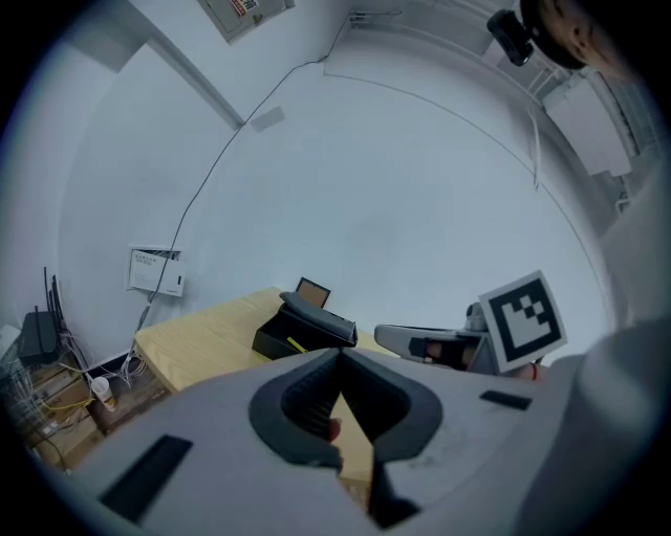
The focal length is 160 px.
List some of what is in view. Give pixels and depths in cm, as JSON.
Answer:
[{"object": "yellow strip", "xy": [297, 344], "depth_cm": 38.9}]

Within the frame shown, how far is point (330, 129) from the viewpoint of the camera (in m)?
0.674

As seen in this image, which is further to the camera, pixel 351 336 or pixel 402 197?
pixel 402 197

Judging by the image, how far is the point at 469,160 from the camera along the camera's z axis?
1.992ft

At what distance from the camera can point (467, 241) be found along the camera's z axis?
0.640 meters

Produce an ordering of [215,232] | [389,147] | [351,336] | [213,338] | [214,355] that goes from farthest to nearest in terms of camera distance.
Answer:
[215,232] → [389,147] → [351,336] → [213,338] → [214,355]

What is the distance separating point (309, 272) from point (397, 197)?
1.769 ft

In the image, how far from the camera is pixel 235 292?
0.756m

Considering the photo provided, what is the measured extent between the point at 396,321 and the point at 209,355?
71.1 cm

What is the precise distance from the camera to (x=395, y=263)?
2.253ft

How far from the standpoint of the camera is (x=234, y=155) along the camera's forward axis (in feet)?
2.322

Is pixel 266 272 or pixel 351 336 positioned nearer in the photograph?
pixel 351 336

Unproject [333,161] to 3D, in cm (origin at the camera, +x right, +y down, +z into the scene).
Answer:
(-1.4, -51.6, 68.5)

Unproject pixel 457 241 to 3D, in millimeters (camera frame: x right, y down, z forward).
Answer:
(579, -126, 647)

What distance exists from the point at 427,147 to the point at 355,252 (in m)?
0.677

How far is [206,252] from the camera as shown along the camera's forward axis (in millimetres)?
755

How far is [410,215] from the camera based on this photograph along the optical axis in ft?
2.191

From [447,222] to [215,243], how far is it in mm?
1204
